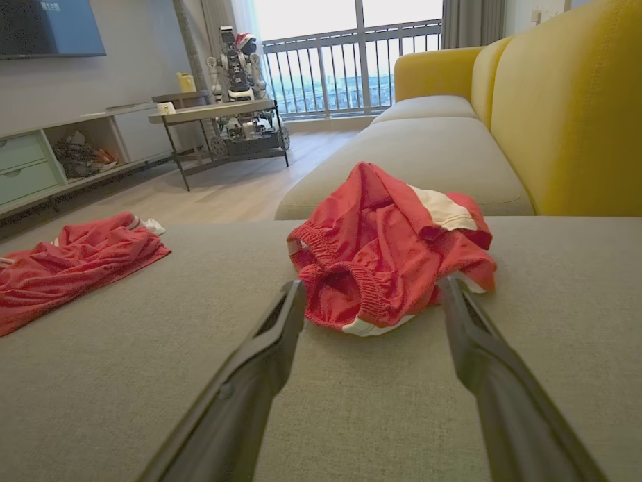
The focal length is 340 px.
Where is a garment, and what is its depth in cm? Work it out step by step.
Location: (391, 236)
Edge pixels: (299, 277), (476, 205)
Span in pixels = sqrt((476 - 299)**2 + (277 - 205)**2) = 191 px
True span ~ 19.3 cm
Distance = focal length * true span / span in pixels = 340 * 19.3 / 191 = 34.4 cm
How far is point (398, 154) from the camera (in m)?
0.97
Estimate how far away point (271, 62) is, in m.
3.99
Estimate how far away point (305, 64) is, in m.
3.93
